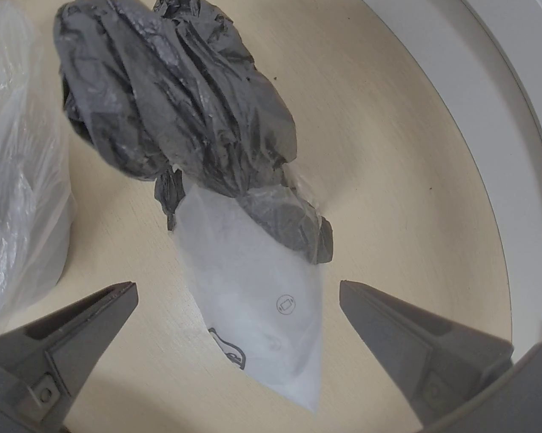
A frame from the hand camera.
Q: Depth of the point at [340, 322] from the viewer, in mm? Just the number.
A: 178
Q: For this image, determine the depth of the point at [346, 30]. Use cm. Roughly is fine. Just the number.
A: 16
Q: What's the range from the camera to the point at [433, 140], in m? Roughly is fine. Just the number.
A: 0.18
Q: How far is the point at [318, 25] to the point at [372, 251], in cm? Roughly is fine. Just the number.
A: 20
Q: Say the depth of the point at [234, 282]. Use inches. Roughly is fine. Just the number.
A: 3
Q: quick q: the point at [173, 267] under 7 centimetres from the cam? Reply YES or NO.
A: NO.
